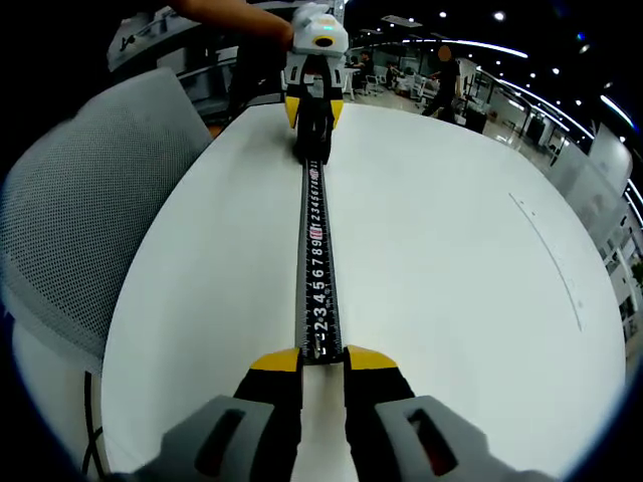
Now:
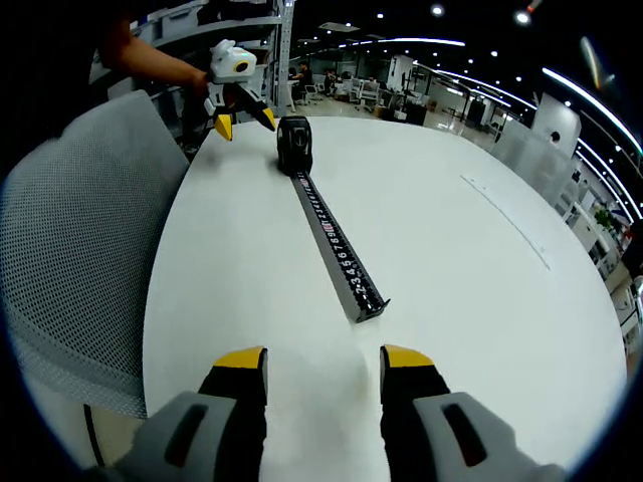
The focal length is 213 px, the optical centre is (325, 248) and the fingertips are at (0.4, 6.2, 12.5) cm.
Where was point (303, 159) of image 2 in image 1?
[320, 146]
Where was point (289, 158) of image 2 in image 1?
[304, 144]
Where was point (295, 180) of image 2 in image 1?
[305, 169]
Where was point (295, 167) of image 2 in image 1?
[309, 155]
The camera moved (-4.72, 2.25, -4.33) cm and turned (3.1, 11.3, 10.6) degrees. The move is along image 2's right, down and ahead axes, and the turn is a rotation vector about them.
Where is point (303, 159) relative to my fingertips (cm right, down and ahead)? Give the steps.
Match in image 1: (320, 146)
Lens distortion: small
Without the rotation = (320, 146) rotated by (-3.1, -11.3, -10.6) degrees = (260, 163)
Shift in x = 260 - 303 = -43 px
Pixels from centre = 260 - 325 = -65 px
Depth = (focal length * move right - pixels from centre * move ahead) / shift = (213 * (-4.72) - (-65) * (-4.33)) / (-43) = (-1005.36 - 281.45) / (-43) = -1286.81 / (-43) = 29.9 cm
Right of the camera ~ -3.2 cm
Down from the camera ~ -13.5 cm
Offset = (right, down, depth) - fingertips = (-3.2, -13.5, 29.9) - (0.4, 6.2, 12.5) = (-3.6, -19.7, 17.4) cm
Would the fingertips close on that exact spot? no
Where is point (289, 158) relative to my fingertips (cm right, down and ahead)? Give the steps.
Match in image 1: (304, 144)
Lens distortion: small
Without the rotation = (304, 144) rotated by (-3.1, -11.3, -10.6) degrees = (243, 163)
Shift in x = 243 - 289 = -46 px
Pixels from centre = 243 - 325 = -82 px
Depth = (focal length * move right - pixels from centre * move ahead) / shift = (213 * (-4.72) - (-82) * (-4.33)) / (-46) = (-1005.36 - 355.06) / (-46) = -1360.42 / (-46) = 29.6 cm
Right of the camera ~ -5.3 cm
Down from the camera ~ -13.5 cm
Offset = (right, down, depth) - fingertips = (-5.3, -13.5, 29.6) - (0.4, 6.2, 12.5) = (-5.7, -19.7, 17.1) cm
Would the fingertips close on that exact spot? no
